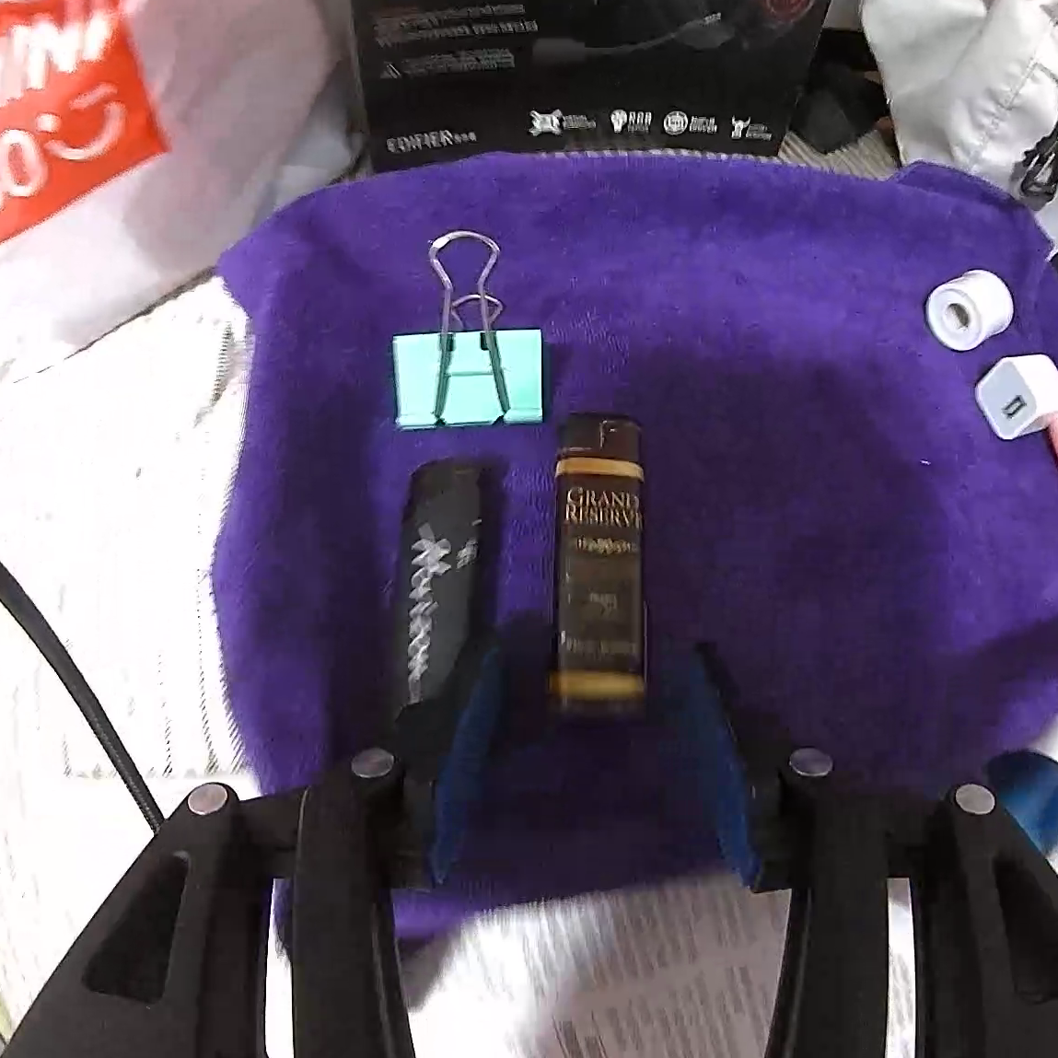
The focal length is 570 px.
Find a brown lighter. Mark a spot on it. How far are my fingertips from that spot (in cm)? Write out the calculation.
Where the fingertips would meet: at (589, 658), depth ≈ 13.1 cm
Brown lighter: at (600, 536), depth ≈ 13.8 cm
Forward = object depth − fingertip depth = 13.8 − 13.1 = 0.7 cm
Right of the fingertips ≈ 0.3 cm
Down from the fingertips ≈ -2.9 cm
Total distance = √(forward² + right² + down²) = √(0.7² + 0.3² + (-2.9)²) = 3.0 cm
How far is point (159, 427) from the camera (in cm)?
15.7
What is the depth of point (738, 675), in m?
0.14
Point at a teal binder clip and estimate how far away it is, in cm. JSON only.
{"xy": [469, 379], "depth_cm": 15.2}
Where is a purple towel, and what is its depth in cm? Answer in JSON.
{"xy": [784, 425], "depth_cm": 17.0}
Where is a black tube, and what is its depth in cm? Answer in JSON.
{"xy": [439, 582], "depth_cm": 12.9}
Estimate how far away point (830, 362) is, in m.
0.18
